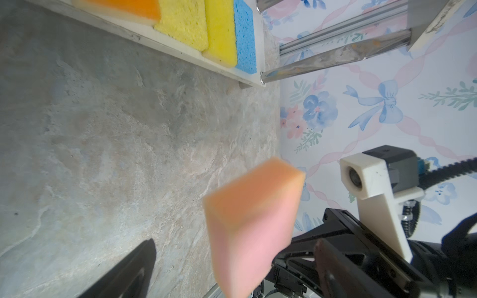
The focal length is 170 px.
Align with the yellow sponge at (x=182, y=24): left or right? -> left
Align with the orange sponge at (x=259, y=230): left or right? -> right
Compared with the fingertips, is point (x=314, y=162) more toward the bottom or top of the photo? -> top
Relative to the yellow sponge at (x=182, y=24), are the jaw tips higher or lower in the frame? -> lower
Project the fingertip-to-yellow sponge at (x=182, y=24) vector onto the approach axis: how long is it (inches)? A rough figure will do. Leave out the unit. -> 7
